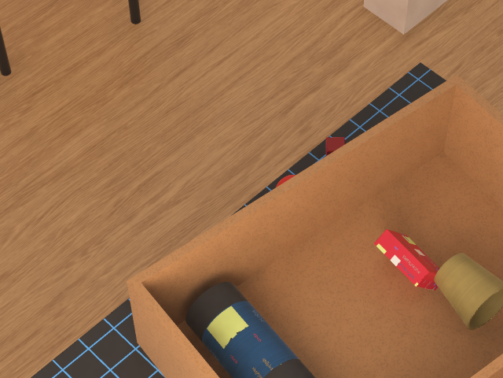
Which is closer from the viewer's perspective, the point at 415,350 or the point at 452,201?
the point at 415,350

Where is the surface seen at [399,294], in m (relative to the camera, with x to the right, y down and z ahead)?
(0.220, 0.156, 1.861)

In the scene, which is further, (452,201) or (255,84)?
(255,84)

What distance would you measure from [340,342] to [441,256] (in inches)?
8.54

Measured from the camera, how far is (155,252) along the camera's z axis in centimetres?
297.4

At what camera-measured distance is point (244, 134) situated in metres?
3.179

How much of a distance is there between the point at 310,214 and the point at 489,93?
1511 mm

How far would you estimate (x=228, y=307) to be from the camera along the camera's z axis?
1.749 metres

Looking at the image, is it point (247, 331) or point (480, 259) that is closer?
point (247, 331)

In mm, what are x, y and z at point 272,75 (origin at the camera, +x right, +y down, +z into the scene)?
(55, -297, 3292)

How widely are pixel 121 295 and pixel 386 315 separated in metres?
1.177

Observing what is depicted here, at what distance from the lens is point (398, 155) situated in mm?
1920

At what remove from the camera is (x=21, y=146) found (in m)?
3.164

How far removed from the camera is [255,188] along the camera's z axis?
308.0 cm

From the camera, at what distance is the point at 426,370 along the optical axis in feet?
5.863

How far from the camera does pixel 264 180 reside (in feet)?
10.150

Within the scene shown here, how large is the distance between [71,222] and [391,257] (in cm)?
135.9
